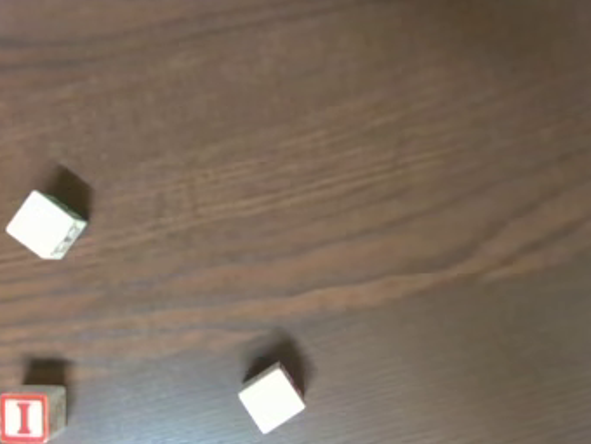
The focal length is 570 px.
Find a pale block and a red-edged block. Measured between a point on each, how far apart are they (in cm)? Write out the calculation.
Pale block: at (268, 396), depth ≈ 34.4 cm
Red-edged block: at (33, 406), depth ≈ 34.2 cm
Gap in the image plane ≈ 14.3 cm
Depth gap = 34.4 - 34.2 = 0.2 cm
Total distance = √(gap in the image plane² + depth gap²) = √(14.3² + 0.2²) = 14.3 cm
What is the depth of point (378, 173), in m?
0.366
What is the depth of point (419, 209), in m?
0.367
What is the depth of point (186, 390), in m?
0.374
